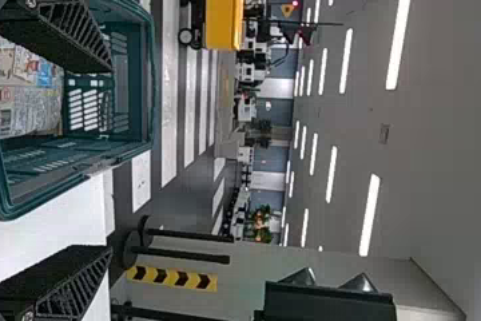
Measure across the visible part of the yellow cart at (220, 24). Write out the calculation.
Real size ≈ 60.3 cm
Endpoints: (192, 23), (242, 25)
Size in pixels = sqrt((242 - 192)^2 + (25 - 23)^2) = 50 px
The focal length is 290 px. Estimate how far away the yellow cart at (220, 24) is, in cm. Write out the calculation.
Depth = focal length * real size / size in pixels = 290 * 60.3 / 50 = 349.7 cm
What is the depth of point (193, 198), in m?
4.878
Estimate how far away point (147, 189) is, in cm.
284.9
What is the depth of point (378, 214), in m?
3.792
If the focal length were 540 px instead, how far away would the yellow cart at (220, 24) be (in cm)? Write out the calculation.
Depth = focal length * real size / size in pixels = 540 * 60.3 / 50 = 651.2 cm
